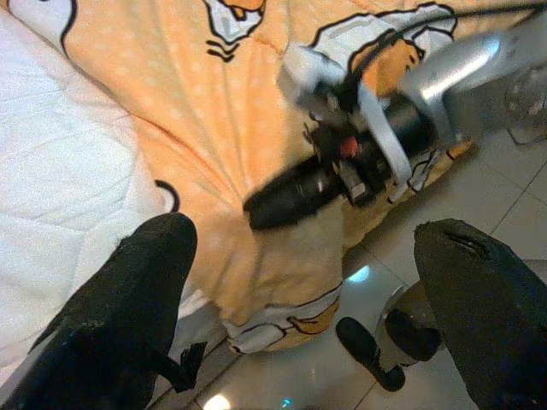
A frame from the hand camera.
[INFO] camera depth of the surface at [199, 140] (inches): 11.8
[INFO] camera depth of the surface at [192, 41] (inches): 14.5
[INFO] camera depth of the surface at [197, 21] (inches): 15.3
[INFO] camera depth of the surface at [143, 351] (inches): 2.7
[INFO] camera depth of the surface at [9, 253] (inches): 10.6
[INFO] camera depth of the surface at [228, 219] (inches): 11.2
